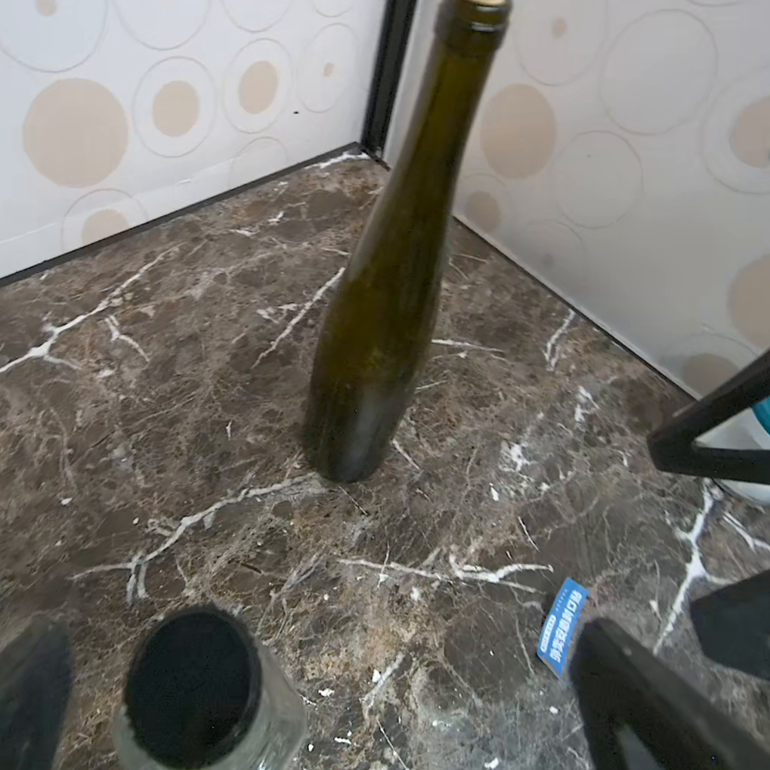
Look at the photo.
[request] left shift needed to align gripper with the bottle at (374, 344)? Answer yes or no.
[reply] No
[request] What lateral correction lines the TCP up with the blue label?
[reply] 17.4 cm to the right
[request] Is the bottle at (374, 344) still farther away than 40 cm along the line the tool tip is pointing? Answer yes or no.
[reply] No
